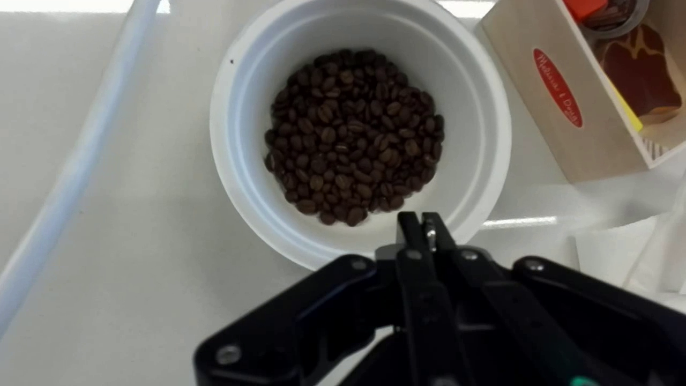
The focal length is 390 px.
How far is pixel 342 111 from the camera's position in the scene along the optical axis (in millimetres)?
238

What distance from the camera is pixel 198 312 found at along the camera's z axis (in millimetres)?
230

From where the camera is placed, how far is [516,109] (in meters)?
0.274

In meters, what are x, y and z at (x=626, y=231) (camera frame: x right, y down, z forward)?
(0.181, 0.024, 0.253)

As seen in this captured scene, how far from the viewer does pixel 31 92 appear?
22.8 cm

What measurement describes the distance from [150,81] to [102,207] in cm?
8.0

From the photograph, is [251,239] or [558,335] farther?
[251,239]

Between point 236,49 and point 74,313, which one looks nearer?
point 236,49

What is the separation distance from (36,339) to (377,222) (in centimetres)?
20.1

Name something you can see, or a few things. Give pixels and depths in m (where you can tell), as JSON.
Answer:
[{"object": "larger white bowl", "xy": [493, 134], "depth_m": 0.214}, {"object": "white cable", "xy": [70, 160]}]

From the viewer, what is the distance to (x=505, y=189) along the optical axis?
0.267 meters

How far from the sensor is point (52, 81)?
0.754ft

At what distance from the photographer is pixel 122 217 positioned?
0.750 feet

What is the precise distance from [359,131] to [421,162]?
4.4cm

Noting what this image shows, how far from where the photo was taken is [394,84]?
24.1cm

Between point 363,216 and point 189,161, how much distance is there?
0.361ft

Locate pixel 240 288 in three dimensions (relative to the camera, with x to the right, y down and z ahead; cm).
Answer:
(-6.3, 5.6, 23.5)

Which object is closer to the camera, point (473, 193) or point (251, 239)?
point (473, 193)
